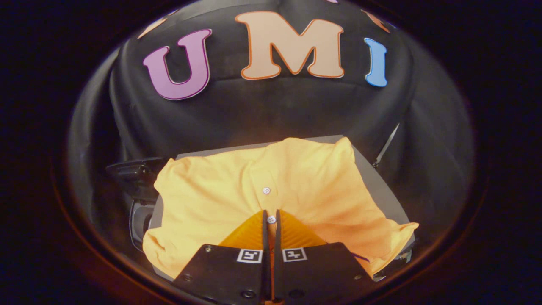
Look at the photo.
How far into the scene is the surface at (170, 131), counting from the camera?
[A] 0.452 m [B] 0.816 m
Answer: A
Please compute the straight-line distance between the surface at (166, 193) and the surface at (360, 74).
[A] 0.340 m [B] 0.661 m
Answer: B
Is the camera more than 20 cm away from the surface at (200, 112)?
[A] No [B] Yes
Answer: B
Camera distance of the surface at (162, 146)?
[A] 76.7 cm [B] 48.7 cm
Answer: B
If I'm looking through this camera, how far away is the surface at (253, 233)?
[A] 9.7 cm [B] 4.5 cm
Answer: A
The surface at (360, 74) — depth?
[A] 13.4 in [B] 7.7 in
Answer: A
